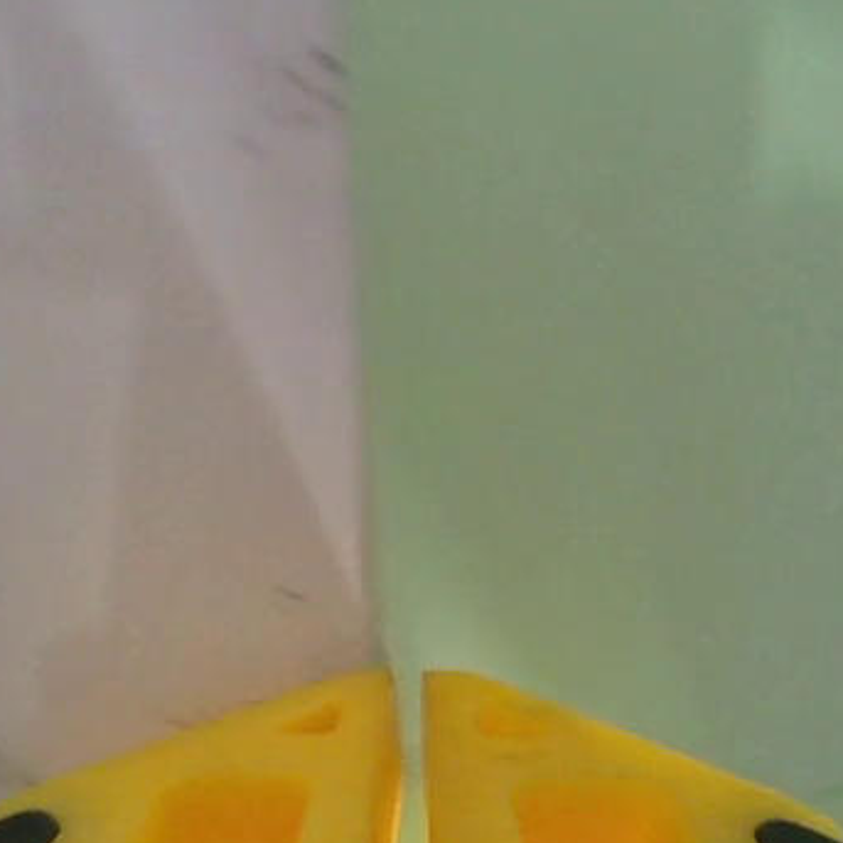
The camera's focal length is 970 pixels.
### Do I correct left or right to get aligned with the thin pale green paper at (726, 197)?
Right.

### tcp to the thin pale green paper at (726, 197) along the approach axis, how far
~3.2 cm.

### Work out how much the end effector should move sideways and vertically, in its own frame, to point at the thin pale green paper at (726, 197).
Right 3.3 cm / up 4.3 cm.

